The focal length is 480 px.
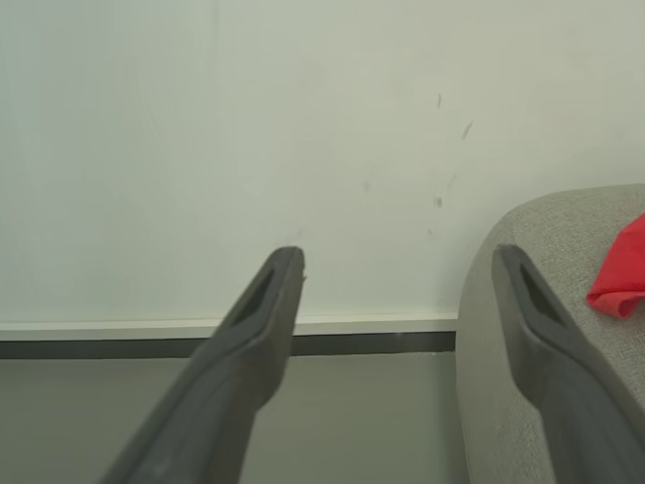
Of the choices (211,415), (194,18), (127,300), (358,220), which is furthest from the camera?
(127,300)

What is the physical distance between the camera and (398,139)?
0.532 m

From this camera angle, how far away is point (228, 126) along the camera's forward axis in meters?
0.557

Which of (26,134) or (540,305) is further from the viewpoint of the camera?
(26,134)

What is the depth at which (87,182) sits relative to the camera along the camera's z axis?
62.1cm

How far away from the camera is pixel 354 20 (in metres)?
0.479

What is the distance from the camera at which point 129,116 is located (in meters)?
0.570

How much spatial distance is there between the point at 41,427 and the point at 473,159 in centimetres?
65.5

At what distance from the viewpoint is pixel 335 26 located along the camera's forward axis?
1.595 feet

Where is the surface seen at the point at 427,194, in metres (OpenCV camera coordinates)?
(0.128, -0.060, 0.560)

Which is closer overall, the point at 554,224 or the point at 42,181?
the point at 554,224

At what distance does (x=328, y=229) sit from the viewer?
60.4 centimetres

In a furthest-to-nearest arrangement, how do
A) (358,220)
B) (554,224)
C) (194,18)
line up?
1. (358,220)
2. (194,18)
3. (554,224)

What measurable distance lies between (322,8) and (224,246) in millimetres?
314

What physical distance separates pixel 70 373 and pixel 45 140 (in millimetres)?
348

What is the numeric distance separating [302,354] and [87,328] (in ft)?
0.999

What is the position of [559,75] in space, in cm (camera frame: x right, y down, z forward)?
(25.3, -18.2, 46.7)

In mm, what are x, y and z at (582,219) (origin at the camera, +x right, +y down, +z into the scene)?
(206, -20, 344)

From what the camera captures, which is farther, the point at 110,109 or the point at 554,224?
the point at 110,109

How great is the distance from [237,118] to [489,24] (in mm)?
290

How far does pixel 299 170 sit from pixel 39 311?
44.6 cm

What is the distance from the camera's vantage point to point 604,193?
1.237 ft

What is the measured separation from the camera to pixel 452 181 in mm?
546
